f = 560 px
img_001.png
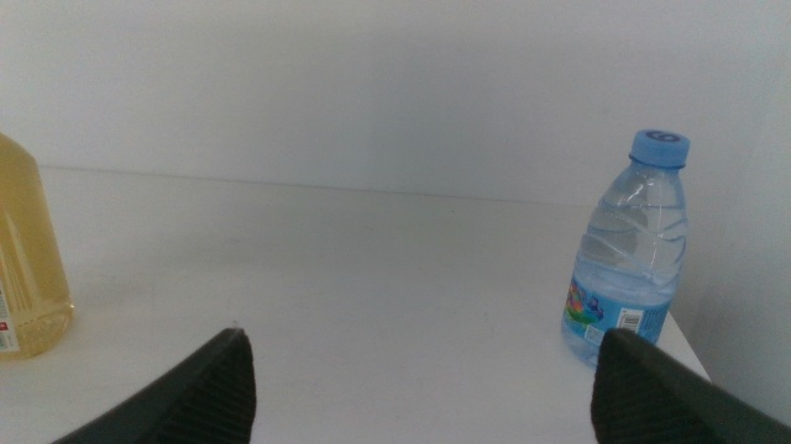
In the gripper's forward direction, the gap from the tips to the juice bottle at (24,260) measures 22.3 centimetres.
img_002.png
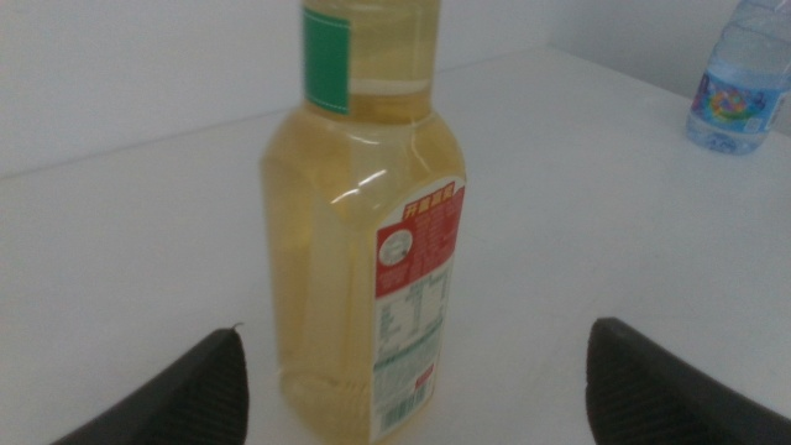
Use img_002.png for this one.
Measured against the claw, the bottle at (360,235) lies left.
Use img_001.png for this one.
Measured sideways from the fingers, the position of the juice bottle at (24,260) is 24.2 centimetres to the left.
